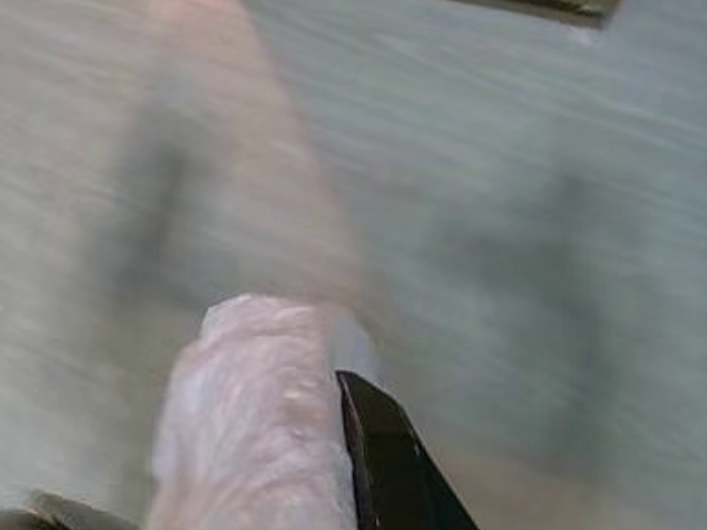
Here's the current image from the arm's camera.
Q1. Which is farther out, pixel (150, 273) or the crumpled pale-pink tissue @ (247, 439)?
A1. pixel (150, 273)

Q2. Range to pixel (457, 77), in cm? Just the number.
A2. 77.4

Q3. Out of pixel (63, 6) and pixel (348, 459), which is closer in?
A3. pixel (348, 459)

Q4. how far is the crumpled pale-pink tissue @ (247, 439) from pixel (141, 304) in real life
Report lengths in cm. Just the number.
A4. 69.1

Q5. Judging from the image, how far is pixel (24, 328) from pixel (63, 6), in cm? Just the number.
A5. 37.5

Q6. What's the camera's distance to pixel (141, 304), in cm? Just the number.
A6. 74.3

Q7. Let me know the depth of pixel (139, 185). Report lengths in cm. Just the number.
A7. 77.8

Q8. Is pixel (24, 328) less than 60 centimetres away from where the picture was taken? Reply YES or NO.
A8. NO

